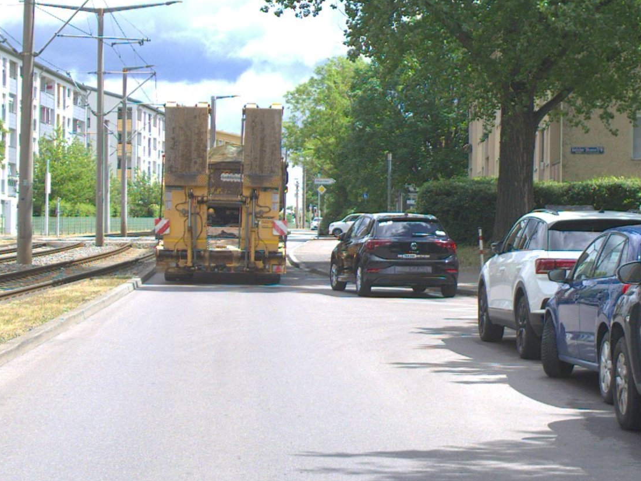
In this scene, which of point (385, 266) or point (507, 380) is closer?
point (507, 380)

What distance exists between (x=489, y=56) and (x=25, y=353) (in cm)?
2720

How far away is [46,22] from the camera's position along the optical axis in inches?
2026

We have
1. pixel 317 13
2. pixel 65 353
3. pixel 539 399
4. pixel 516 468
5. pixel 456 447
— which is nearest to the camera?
pixel 516 468

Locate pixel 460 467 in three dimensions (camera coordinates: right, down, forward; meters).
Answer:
(0.85, 1.37, 12.16)

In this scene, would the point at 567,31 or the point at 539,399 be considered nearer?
the point at 539,399

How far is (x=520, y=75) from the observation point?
45029mm

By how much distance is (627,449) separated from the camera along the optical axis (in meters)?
13.3

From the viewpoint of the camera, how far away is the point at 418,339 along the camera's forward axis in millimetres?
23971

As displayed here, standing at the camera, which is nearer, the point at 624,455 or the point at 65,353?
the point at 624,455

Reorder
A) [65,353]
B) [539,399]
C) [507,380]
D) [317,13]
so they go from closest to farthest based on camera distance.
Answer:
1. [539,399]
2. [507,380]
3. [65,353]
4. [317,13]

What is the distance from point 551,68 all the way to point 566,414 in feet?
90.6

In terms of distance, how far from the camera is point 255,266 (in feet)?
126

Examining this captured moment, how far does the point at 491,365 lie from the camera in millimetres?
20054

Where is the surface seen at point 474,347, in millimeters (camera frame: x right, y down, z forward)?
(1733, 1198, 22473)

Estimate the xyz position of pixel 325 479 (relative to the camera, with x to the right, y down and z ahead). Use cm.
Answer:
(3, 138, 1164)

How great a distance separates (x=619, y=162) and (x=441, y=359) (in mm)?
37779

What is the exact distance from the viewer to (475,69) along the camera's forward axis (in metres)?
47.4

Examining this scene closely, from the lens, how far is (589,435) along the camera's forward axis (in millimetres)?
14071

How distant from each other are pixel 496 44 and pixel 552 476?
3238 cm

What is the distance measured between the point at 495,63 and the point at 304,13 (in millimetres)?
4893

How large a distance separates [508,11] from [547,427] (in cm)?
3019

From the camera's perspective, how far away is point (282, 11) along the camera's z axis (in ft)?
148
